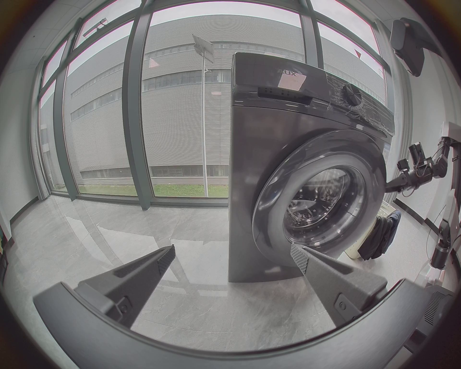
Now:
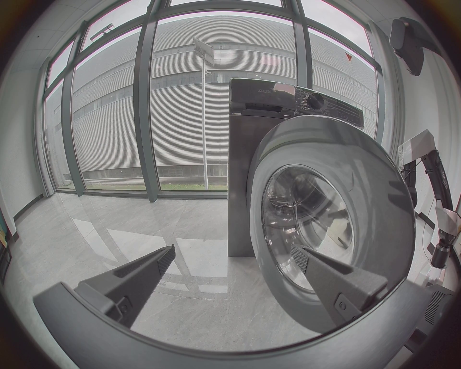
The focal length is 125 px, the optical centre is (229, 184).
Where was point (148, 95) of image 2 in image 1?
[139, 91]
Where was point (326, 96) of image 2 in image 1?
[361, 90]
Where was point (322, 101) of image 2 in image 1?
[359, 95]
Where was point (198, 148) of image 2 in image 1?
[197, 147]
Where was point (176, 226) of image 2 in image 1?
[169, 241]
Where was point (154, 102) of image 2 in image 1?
[146, 99]
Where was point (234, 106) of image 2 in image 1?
[243, 91]
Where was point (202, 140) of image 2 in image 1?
[201, 140]
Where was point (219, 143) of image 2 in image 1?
[219, 142]
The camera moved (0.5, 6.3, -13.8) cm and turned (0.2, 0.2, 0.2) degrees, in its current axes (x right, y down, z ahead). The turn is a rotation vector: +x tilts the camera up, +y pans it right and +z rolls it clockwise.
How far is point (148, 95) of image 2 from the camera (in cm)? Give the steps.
Match in image 1: (139, 91)
Lens distortion: too large to triangulate
Depth ~ 88.2 cm
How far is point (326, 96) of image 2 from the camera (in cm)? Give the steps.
Match in image 1: (361, 90)
Lens distortion: too large to triangulate
Depth ~ 31.7 cm
